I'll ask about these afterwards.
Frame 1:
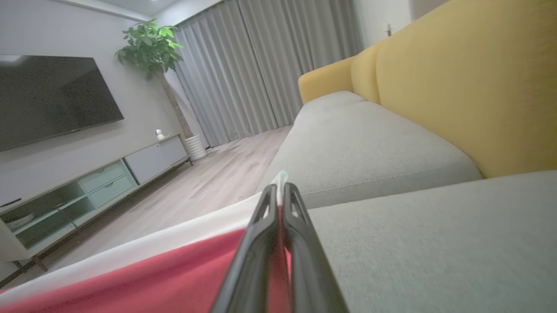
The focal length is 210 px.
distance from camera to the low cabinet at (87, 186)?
1.77 m

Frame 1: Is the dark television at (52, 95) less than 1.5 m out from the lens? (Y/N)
N

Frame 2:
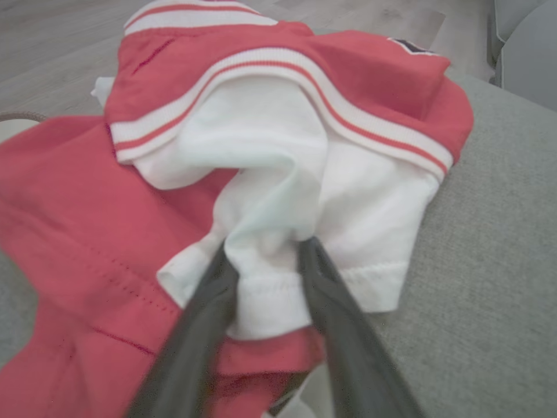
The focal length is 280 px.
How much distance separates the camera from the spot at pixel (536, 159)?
0.20 m

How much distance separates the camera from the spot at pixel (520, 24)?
1.04 m

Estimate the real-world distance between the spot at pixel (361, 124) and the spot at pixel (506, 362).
0.11 m

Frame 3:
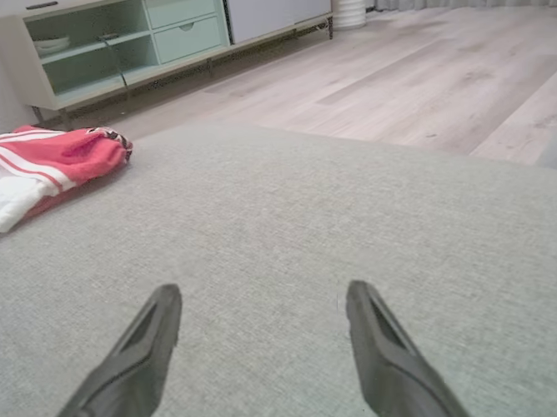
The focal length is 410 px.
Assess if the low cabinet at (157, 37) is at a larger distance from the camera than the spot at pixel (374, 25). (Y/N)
N

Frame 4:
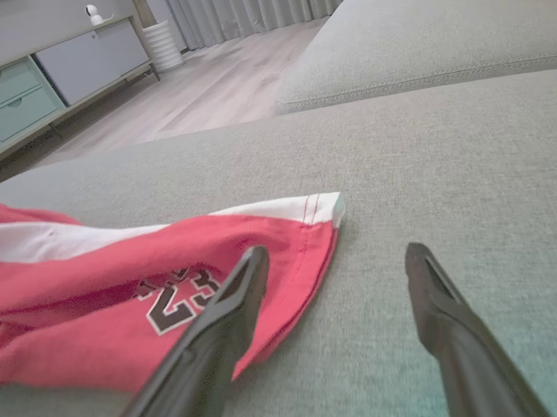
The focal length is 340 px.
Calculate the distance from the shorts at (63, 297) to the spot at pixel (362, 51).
0.56 m

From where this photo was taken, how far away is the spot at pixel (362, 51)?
0.57 m

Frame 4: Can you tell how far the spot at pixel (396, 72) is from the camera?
0.50 m

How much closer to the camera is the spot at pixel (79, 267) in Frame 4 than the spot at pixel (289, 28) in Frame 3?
2.45 m

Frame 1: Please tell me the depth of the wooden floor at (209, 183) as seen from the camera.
2.06 m

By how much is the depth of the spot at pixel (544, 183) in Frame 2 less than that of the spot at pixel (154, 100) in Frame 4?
2.28 m

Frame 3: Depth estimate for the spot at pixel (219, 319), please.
0.19 m

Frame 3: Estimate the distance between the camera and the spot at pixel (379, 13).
3.71 m

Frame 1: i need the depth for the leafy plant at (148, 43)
2.66 m

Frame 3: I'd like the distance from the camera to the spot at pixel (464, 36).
2.50 m

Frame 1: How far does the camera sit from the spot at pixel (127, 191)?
2.09 m

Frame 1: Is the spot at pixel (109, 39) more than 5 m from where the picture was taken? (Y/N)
N

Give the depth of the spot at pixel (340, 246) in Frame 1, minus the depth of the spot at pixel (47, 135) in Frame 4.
-2.10 m

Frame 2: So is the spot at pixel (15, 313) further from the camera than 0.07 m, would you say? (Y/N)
Y

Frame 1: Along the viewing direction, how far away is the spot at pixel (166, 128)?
3.14 m

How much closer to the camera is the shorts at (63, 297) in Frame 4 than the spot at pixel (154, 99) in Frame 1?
2.87 m

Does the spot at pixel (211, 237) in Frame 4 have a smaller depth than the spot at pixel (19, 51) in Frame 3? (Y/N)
Y

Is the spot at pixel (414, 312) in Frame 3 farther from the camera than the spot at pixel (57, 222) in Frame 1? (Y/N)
N

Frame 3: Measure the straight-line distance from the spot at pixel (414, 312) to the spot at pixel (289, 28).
2.69 m

